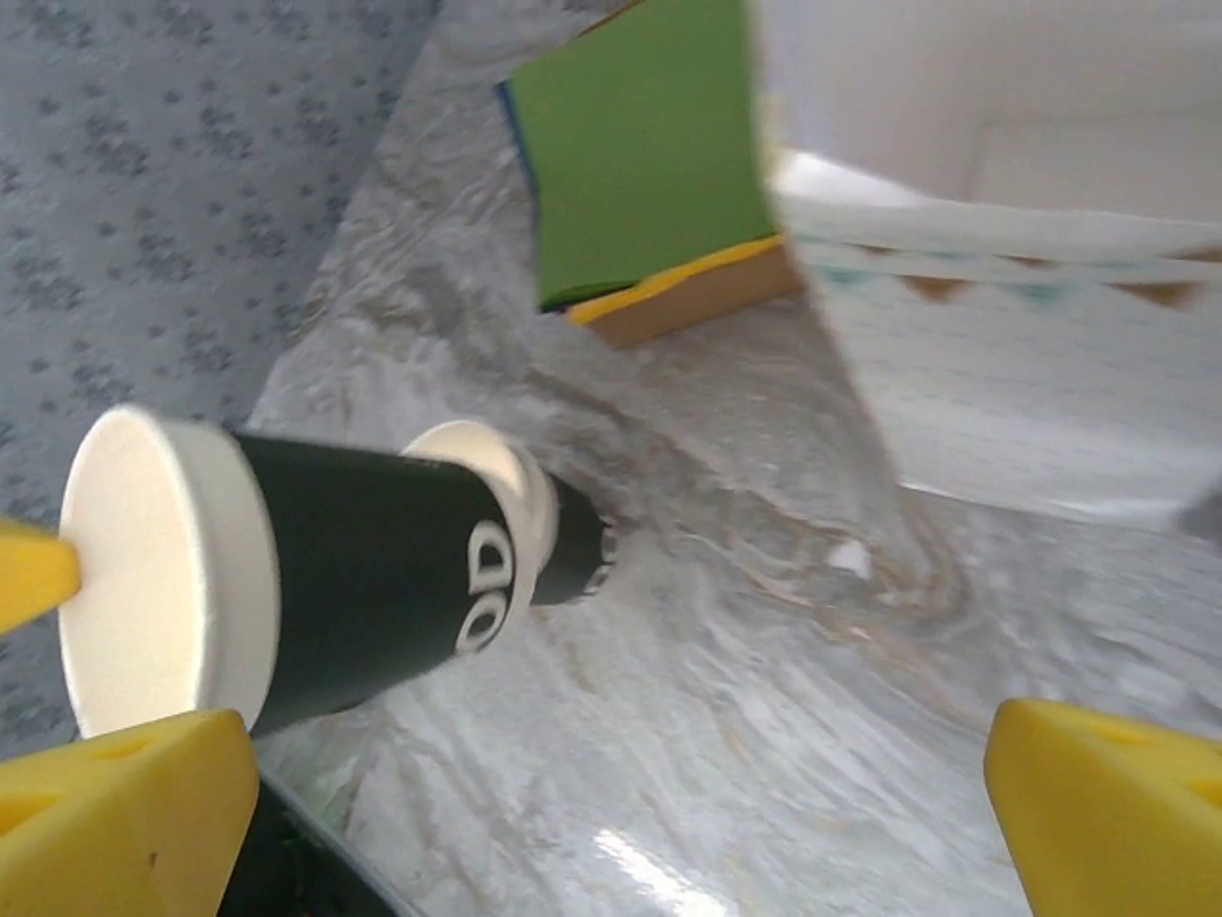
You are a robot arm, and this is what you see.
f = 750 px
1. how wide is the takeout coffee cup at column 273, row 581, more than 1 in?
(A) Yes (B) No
A
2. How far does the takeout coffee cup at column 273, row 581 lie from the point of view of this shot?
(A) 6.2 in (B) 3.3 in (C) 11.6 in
A
